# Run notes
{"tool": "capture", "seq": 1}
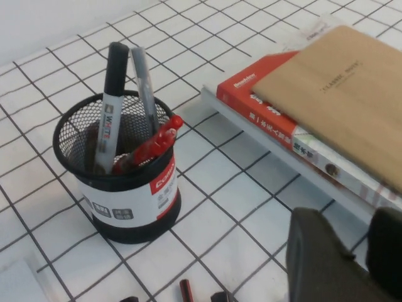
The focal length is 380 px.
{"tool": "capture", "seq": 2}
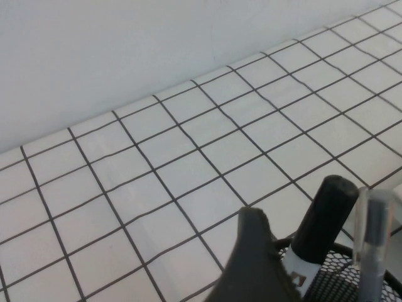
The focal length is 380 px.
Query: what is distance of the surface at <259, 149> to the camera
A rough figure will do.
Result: about 362 mm
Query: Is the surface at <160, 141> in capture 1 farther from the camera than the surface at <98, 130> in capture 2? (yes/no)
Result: no
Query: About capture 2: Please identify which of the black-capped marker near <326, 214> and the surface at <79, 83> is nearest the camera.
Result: the black-capped marker near <326, 214>
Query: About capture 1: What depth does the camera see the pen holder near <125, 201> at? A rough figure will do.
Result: about 283 mm
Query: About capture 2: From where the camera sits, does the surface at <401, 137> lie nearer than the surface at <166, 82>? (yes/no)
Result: yes
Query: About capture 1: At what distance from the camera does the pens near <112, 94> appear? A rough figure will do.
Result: about 294 mm
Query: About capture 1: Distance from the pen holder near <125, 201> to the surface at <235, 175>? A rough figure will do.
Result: about 132 mm
